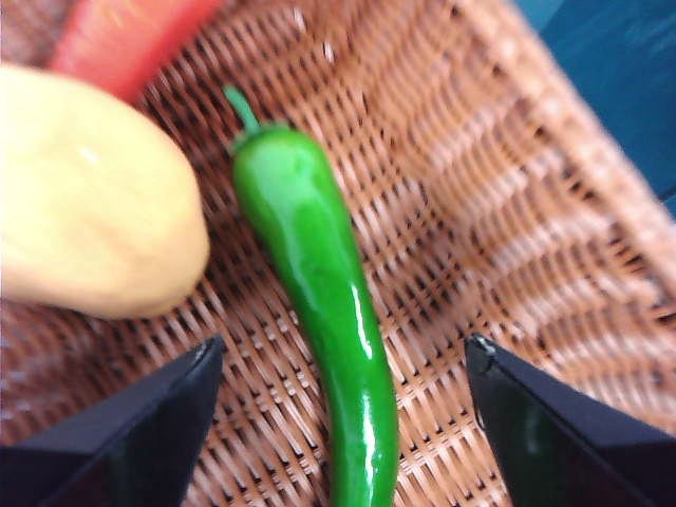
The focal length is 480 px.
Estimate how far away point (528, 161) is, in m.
0.14
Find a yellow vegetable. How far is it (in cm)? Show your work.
Pixel: (90, 202)
Opposite edges: (105, 93), (105, 318)
Size in pixels = 318 - 93 = 225 px
Physical size ≈ 6.2 cm
Depth = focal length * physical size / size in pixels = 480 * 6.2 / 225 = 13.2 cm
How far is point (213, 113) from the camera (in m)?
0.18
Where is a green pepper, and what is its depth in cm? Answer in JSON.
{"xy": [322, 318], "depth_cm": 15.1}
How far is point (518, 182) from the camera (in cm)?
15.1
